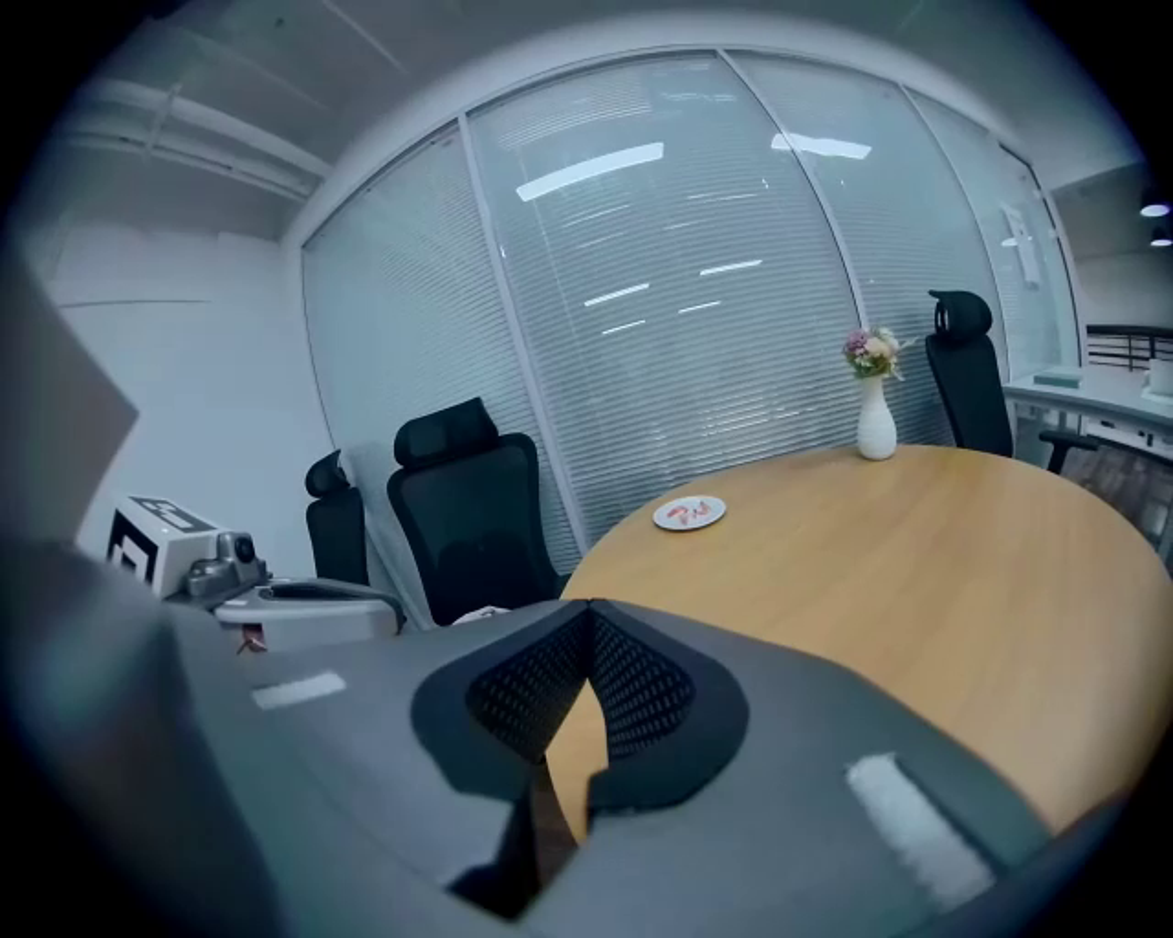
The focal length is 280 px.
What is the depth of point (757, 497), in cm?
54.4
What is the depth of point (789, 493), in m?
0.509
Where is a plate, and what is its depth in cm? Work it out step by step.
Location: (691, 515)
Edges: (653, 512), (723, 512)
Size in pixels = 723 - 653 = 70 px
Real size ≈ 15.0 cm
Depth = focal length · real size / size in pixels = 280 · 15.0 / 70 = 60.0 cm
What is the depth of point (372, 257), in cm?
81.4
